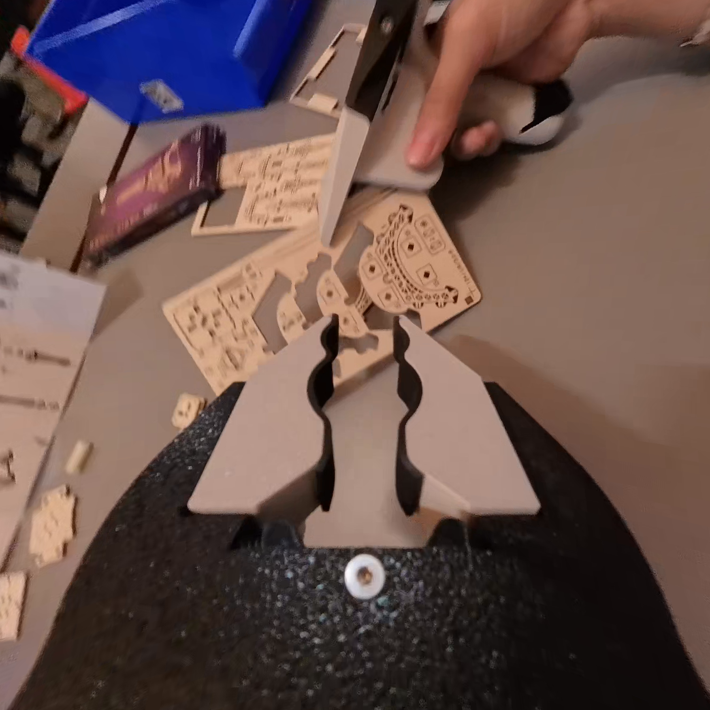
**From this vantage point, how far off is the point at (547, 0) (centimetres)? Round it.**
14 cm

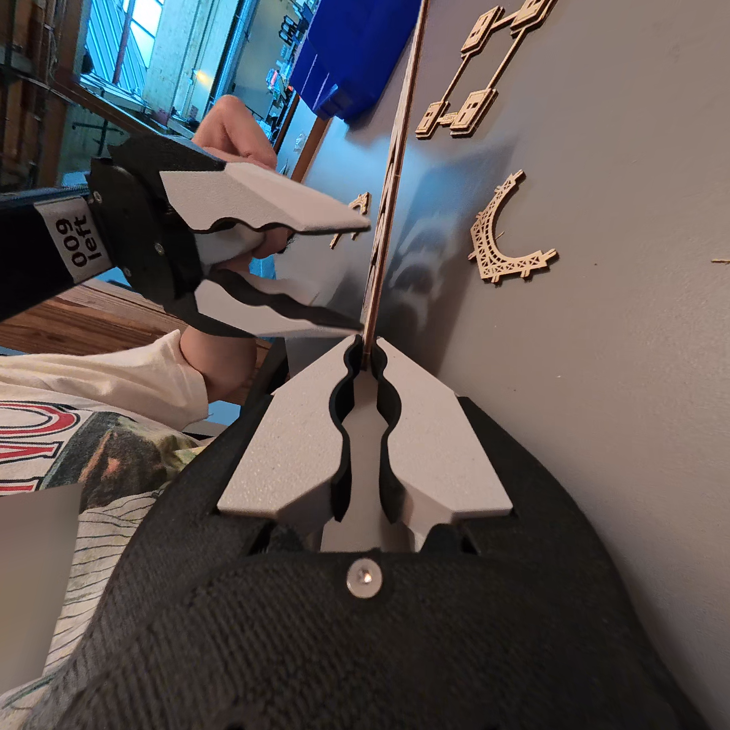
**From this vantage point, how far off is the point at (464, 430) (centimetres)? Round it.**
8 cm

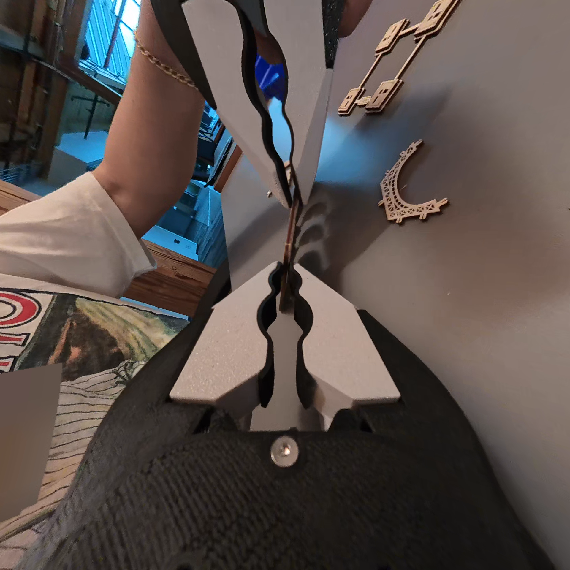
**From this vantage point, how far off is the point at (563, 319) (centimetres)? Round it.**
7 cm

